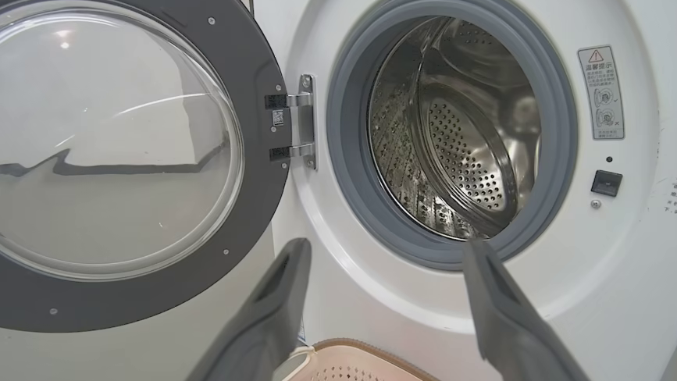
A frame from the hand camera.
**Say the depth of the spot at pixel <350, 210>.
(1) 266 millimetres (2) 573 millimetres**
2

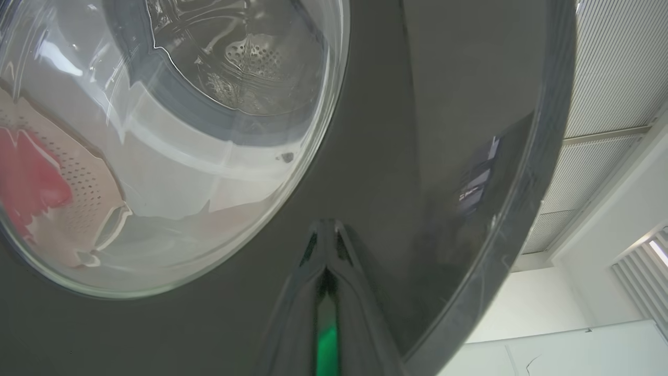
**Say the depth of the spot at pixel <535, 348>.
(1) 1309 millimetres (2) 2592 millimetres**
1

